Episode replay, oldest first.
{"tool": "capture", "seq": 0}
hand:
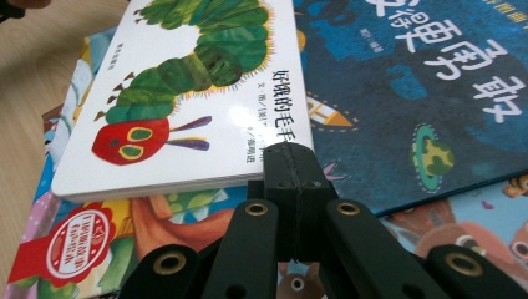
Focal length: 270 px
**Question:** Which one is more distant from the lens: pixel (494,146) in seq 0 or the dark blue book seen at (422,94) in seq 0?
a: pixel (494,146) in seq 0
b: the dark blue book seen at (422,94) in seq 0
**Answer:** b

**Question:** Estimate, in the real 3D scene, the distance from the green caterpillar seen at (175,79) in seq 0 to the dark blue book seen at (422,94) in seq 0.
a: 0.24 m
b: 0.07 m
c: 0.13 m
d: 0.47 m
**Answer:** c

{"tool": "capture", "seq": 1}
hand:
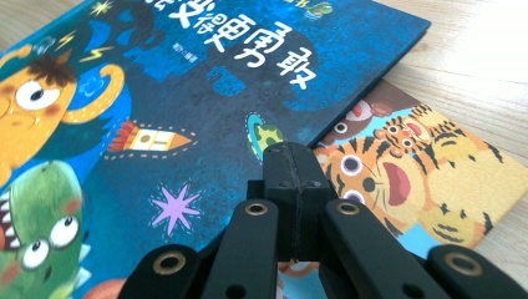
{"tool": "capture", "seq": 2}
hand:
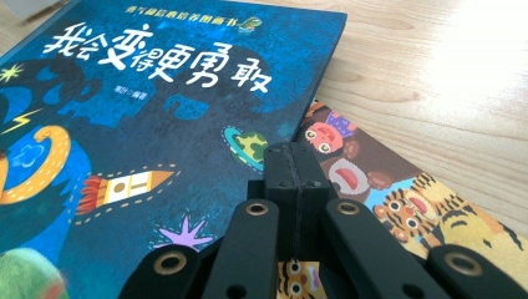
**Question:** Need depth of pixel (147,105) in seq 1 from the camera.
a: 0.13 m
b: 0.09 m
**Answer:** a

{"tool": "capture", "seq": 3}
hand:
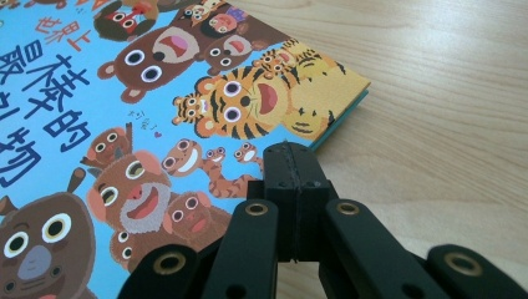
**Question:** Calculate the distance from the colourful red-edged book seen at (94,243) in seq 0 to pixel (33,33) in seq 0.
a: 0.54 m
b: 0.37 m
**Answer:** b

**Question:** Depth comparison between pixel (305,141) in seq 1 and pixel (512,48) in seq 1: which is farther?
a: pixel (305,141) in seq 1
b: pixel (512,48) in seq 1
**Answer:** b

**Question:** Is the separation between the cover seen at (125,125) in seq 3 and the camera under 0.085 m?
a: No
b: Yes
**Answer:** a

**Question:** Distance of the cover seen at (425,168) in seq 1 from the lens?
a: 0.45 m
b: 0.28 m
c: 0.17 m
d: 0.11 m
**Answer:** d

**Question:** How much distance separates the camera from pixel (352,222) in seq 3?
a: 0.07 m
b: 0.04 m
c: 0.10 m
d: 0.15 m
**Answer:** a

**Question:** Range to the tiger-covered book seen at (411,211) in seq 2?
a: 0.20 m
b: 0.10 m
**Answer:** b

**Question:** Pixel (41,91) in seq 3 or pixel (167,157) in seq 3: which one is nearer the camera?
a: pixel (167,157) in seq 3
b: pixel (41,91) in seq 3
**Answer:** a

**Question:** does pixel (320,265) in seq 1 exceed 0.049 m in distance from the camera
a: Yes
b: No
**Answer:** a

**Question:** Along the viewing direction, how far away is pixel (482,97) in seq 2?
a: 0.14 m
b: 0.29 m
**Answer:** a

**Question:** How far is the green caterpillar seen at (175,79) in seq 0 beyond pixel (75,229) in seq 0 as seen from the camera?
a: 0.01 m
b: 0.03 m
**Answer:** b

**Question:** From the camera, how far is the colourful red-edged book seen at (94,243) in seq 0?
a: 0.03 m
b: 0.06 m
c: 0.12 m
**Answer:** c

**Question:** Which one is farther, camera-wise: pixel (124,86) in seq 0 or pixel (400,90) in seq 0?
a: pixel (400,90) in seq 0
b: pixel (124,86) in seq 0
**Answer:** b

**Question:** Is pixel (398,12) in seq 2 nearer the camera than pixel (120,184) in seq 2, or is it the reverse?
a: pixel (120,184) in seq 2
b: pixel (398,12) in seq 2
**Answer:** a

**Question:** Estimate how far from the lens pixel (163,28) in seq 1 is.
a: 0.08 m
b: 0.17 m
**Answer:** b

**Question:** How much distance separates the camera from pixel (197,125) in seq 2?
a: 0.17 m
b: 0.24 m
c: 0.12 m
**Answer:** c

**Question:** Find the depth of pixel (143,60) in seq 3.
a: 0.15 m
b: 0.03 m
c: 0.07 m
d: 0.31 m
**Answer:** a

